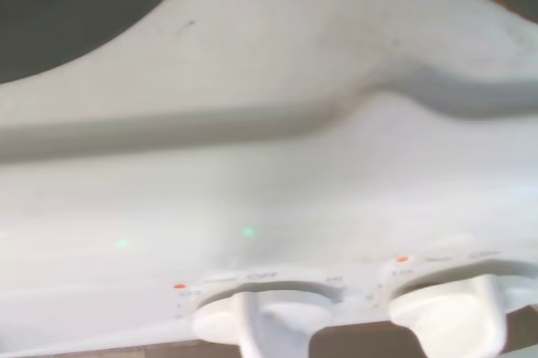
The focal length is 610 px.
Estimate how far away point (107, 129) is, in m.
0.169
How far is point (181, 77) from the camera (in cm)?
17.0
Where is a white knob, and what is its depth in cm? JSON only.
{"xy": [271, 324], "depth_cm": 19.9}
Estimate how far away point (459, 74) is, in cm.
17.3
